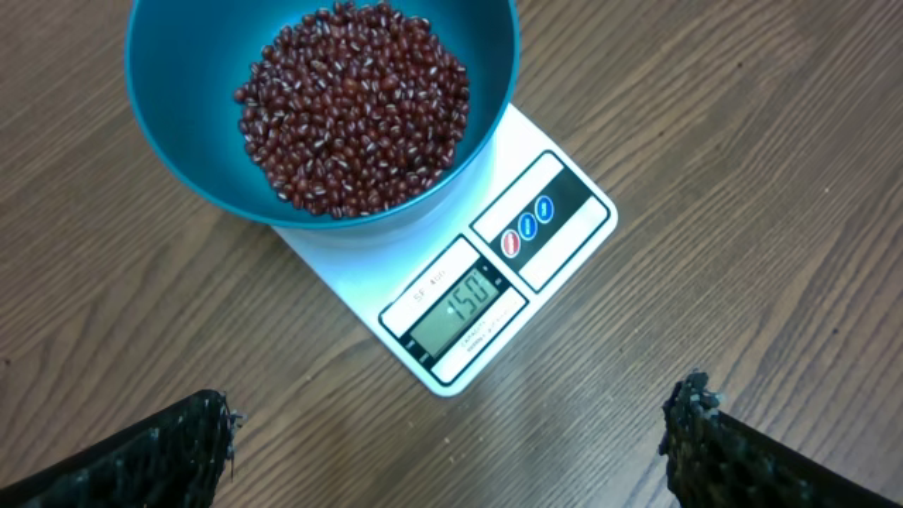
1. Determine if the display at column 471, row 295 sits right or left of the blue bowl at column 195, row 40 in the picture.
Right.
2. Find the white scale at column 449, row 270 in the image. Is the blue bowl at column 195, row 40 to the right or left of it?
Left.
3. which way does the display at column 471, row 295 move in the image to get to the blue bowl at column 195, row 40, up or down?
Up.
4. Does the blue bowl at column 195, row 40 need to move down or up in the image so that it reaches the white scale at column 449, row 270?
Down.
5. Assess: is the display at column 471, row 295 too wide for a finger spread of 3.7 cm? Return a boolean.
False
